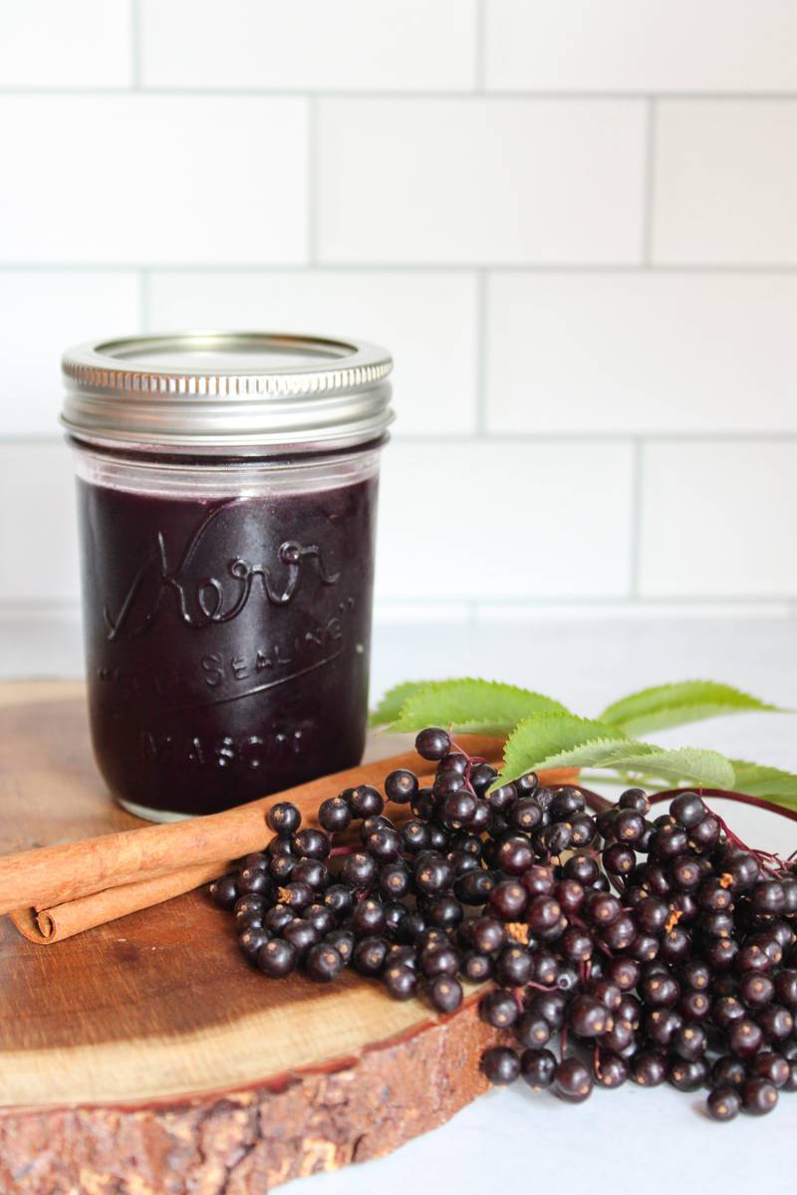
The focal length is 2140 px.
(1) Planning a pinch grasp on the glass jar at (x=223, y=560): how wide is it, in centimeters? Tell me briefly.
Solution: About 6.4 centimetres across.
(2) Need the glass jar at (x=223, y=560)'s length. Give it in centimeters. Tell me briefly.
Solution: About 10.6 centimetres, I think.
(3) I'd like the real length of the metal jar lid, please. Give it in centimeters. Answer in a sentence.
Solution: It comes to about 7.0 centimetres.
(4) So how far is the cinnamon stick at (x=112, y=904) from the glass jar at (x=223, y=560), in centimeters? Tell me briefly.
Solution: Looks like 7.8 centimetres.
